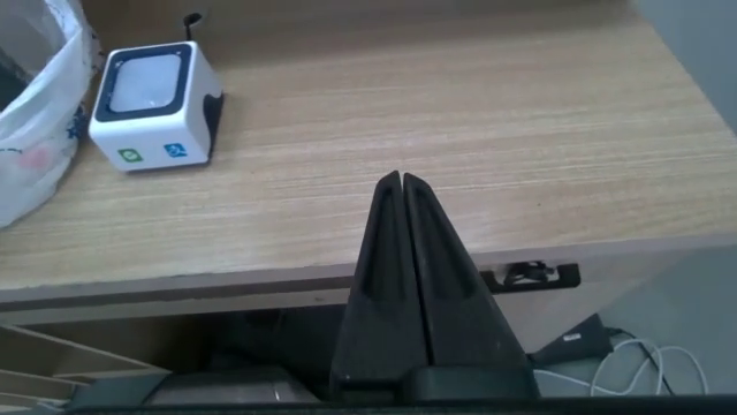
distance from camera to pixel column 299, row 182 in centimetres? 33.2
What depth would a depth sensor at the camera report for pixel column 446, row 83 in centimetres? 40.2
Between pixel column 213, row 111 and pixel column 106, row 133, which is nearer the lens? pixel column 106, row 133
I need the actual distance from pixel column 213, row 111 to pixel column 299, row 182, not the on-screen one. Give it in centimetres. 11.9
